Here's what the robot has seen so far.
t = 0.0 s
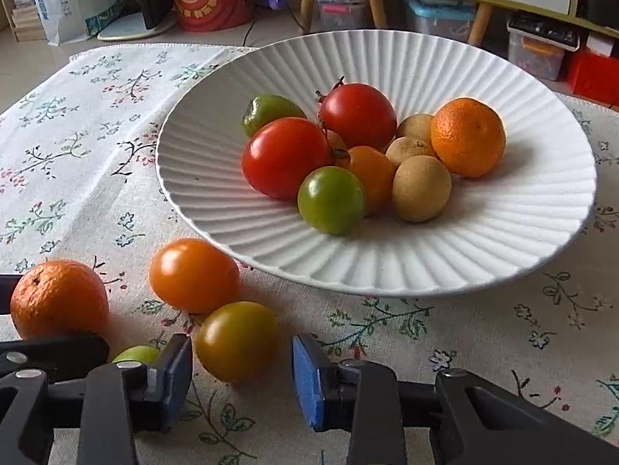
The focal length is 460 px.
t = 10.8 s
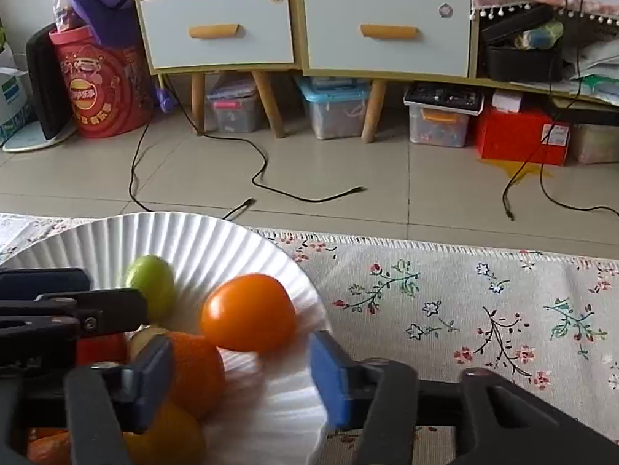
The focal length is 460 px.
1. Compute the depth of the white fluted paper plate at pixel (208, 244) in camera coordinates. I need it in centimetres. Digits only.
24.1
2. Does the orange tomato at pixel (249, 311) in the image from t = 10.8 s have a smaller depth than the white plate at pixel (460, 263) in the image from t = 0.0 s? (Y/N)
N
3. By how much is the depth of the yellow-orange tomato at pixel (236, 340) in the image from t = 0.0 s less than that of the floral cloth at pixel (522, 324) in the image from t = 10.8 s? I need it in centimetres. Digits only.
6.2
